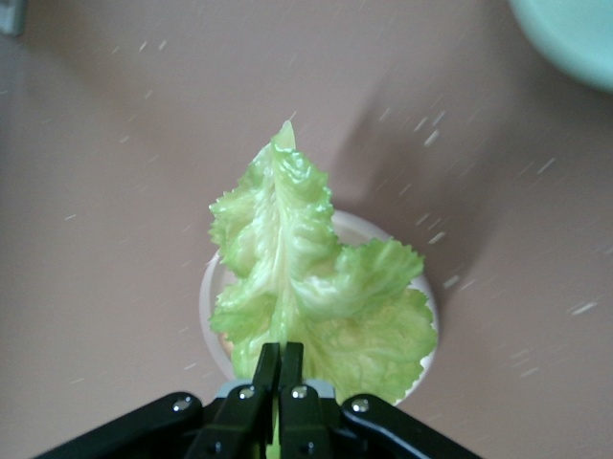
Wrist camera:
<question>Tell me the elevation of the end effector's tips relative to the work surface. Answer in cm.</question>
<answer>15.9 cm</answer>
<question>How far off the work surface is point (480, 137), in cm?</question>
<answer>0.0 cm</answer>
